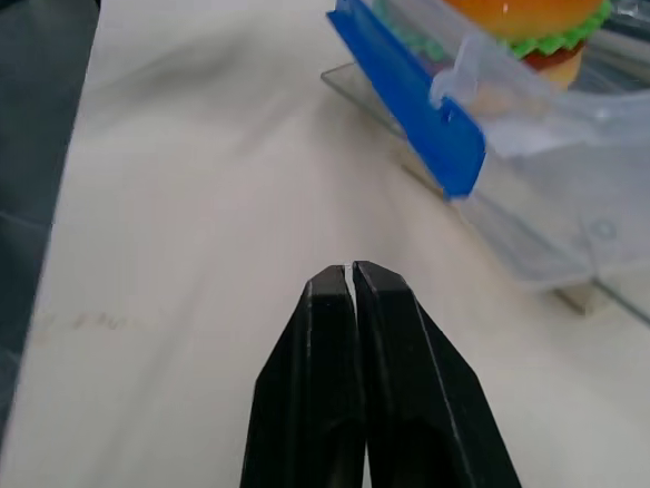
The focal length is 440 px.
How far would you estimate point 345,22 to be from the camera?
24.1cm

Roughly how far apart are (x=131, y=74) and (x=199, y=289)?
26.6 cm

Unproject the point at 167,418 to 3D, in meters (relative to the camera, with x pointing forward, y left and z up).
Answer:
(0.165, 0.059, -0.066)

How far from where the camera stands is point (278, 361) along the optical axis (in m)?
0.068

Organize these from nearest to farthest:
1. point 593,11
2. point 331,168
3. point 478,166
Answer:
point 478,166 < point 593,11 < point 331,168

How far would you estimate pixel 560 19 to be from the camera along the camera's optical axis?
175 mm

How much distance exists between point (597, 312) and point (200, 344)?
159 mm

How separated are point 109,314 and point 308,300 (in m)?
0.158

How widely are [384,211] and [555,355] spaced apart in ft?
0.345

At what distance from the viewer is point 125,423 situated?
0.539 ft

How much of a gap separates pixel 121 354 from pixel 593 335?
0.188m

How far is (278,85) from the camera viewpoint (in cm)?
33.5

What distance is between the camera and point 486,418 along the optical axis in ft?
0.200

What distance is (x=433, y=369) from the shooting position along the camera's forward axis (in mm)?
64

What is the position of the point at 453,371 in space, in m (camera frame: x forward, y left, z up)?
(0.065, -0.019, -0.019)

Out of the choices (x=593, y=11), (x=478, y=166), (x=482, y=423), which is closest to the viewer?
(x=482, y=423)

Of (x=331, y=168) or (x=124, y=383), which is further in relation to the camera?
(x=331, y=168)

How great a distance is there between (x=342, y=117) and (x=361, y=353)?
24.6 centimetres

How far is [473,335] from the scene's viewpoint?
171mm

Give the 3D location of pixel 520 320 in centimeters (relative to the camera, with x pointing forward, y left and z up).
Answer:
(17.1, -7.7, -3.0)

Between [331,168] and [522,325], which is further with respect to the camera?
[331,168]

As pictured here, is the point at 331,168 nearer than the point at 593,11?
No

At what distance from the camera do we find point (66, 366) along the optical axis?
18.2 centimetres
